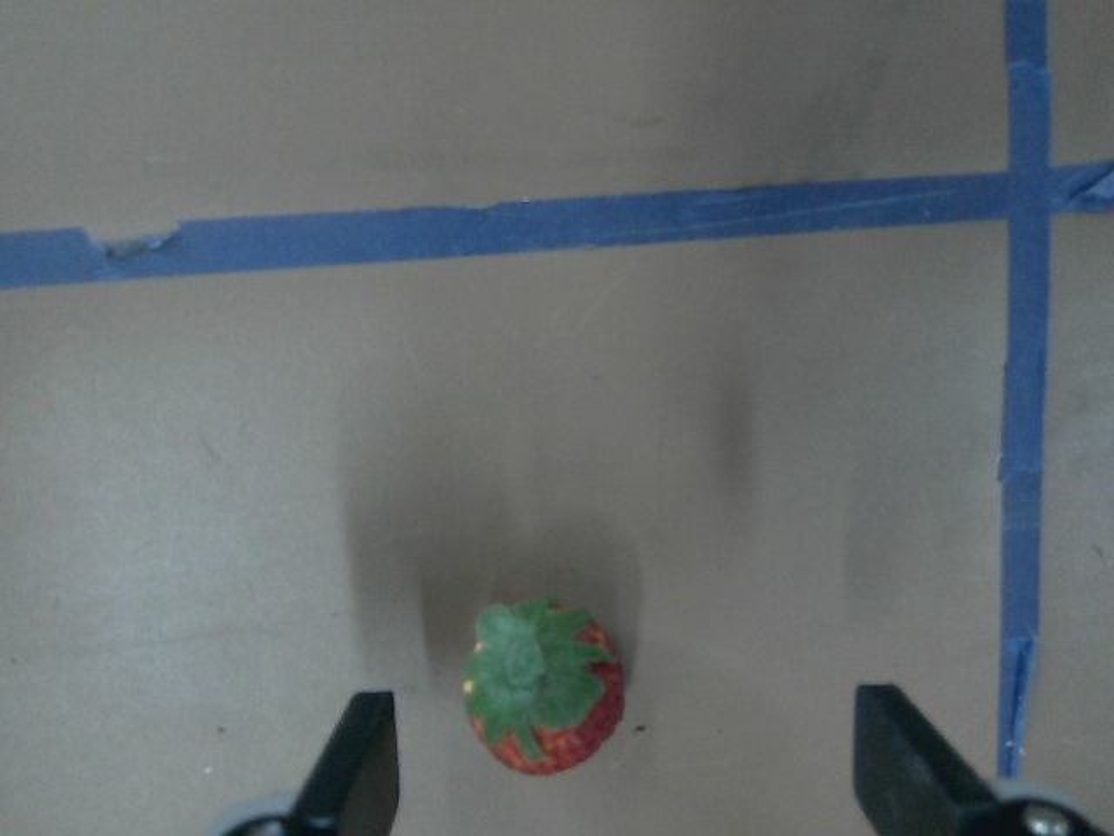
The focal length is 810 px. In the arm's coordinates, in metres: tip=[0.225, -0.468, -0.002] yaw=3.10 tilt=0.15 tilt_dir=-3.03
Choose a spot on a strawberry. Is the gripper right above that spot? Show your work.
Strawberry: pixel (543, 687)
Spot straight below the gripper: (620, 711)
Gap right in the picture ≈ -0.018 m
Gap up in the picture ≈ 0.012 m
Picture right, in the arm's axes = (cos(yaw), sin(yaw)) = (cos(3.10), sin(3.10)) = (-0.999, 0.042)
Picture up, in the arm's axes = (-sin(yaw), cos(yaw)) = (-0.042, -0.999)
Move = gap right × picture right + gap up × picture up = -0.018 × (-0.999, 0.042) + 0.012 × (-0.042, -0.999) = (0.017, -0.013) m
Goal = tip + move = (0.225, -0.468) + (0.017, -0.013) = (0.242, -0.481) m
Length of the move = √(0.017² + (-0.013)²) = 0.021 m
Lined up (within 0.02 m)? 0.021 ≥ 0.02, so no
